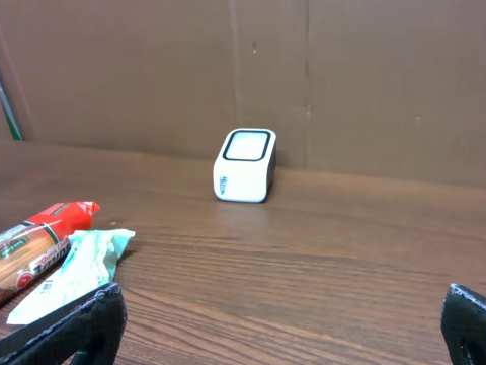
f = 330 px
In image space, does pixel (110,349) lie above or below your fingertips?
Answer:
In the shot, pixel (110,349) is below the fingertips.
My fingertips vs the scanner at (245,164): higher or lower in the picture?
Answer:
In the picture, the fingertips appear lower than the scanner at (245,164).
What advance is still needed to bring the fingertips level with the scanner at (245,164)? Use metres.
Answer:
Still 0.413 metres.
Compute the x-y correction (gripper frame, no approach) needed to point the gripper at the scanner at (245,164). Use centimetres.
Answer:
To center the scanner at (245,164) on the tool axis, the gripper moves 6.0 centimetres to the left and 12.1 centimetres down.
